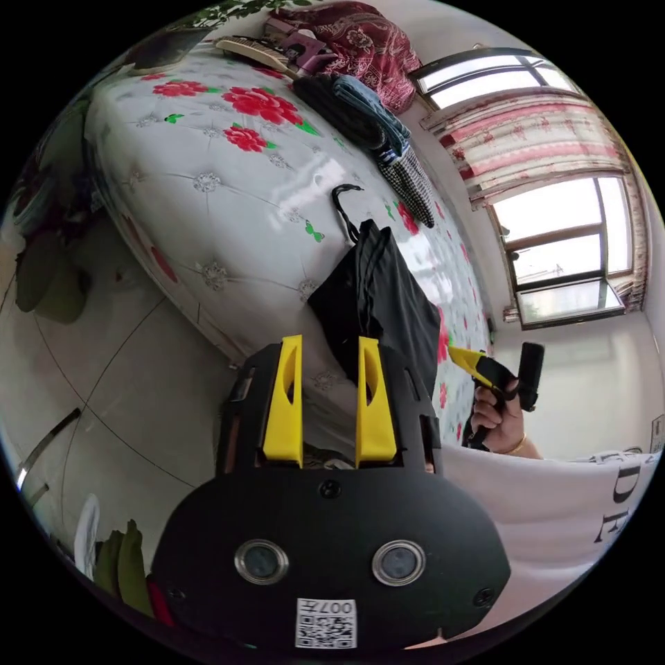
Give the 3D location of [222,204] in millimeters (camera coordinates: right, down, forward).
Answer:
(-126, -150, 166)

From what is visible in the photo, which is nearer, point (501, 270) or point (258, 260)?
point (258, 260)

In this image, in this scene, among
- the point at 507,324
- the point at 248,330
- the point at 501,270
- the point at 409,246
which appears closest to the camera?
the point at 248,330

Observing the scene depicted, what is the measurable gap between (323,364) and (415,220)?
653 mm

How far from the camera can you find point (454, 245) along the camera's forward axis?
1051 mm

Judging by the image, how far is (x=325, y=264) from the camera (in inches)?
10.23

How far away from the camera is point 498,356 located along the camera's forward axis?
6.216 ft

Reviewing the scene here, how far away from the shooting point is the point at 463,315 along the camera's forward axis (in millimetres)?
873

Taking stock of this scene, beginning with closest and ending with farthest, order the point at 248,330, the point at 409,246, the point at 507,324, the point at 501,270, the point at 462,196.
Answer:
1. the point at 248,330
2. the point at 409,246
3. the point at 462,196
4. the point at 501,270
5. the point at 507,324

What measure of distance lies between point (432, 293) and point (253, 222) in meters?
0.546

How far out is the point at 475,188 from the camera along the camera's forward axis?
3.659ft

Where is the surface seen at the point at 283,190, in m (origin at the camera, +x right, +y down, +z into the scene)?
(-0.074, -0.212, 0.227)

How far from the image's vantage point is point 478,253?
5.161 ft

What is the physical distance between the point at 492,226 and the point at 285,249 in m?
2.115

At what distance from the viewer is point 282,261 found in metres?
0.215

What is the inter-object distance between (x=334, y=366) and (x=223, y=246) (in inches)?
7.71

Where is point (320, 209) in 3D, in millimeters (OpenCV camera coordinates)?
(-24, -206, 274)

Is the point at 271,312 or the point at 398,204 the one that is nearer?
the point at 271,312

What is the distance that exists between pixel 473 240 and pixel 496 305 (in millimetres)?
883

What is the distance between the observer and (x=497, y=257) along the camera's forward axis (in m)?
1.479

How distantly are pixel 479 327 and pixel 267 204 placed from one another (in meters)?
1.646

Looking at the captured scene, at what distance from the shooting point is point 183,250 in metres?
0.168

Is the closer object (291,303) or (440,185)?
(291,303)
